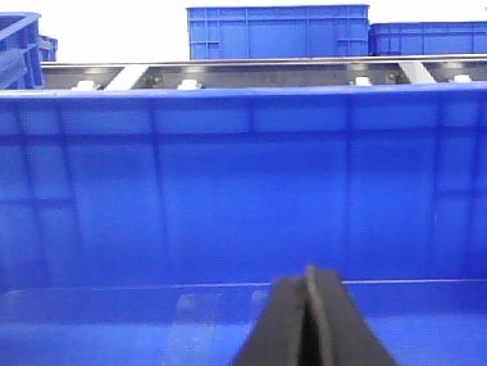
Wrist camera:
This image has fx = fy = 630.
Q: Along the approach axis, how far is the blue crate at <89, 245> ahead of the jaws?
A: about 32.9 cm
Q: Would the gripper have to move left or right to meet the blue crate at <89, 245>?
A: left
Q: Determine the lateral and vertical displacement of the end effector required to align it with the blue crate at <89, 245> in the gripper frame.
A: left 16.3 cm / down 16.9 cm
